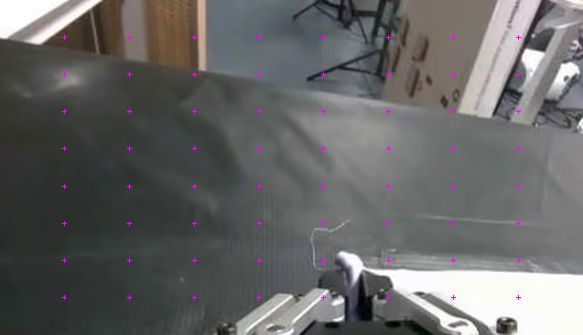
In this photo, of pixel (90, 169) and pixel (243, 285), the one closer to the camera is pixel (243, 285).
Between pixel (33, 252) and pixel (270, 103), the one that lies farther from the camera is pixel (270, 103).
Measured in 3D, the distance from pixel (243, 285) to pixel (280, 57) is 2.414 m.
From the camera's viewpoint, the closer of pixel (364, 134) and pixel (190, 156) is pixel (190, 156).
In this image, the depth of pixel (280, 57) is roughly 2.523 m.
